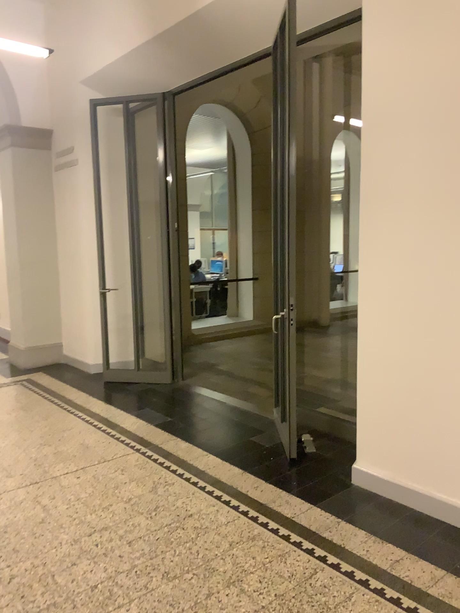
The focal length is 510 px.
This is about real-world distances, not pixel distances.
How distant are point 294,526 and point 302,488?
427mm

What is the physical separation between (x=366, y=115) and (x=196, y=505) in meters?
2.51

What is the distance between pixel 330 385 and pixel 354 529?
210 cm

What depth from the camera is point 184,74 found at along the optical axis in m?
4.79

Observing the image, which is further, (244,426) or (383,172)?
(244,426)

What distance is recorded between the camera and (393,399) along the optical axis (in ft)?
9.91

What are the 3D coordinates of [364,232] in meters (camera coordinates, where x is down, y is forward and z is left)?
(-0.41, 3.08, -0.82)

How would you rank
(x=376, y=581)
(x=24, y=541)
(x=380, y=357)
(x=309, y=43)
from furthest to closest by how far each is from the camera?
(x=309, y=43), (x=380, y=357), (x=24, y=541), (x=376, y=581)

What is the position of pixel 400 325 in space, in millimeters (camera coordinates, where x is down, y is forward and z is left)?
(149, 2938, -986)

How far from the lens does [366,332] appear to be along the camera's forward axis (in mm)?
3135

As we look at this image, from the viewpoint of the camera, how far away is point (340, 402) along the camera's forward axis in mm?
4379

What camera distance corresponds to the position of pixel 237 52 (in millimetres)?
4414

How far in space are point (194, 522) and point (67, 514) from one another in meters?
0.74

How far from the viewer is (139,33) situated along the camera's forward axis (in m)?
4.73

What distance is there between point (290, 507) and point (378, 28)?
279 centimetres

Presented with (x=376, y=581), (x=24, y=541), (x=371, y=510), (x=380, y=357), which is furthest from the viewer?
(x=380, y=357)

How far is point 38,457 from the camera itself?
3.70 meters

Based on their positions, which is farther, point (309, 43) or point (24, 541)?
point (309, 43)

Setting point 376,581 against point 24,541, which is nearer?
point 376,581

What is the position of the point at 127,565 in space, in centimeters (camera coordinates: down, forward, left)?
(127, 244, 49)

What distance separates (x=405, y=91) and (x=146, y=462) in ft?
9.43

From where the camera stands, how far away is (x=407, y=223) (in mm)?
2844

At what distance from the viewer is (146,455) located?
12.2 ft
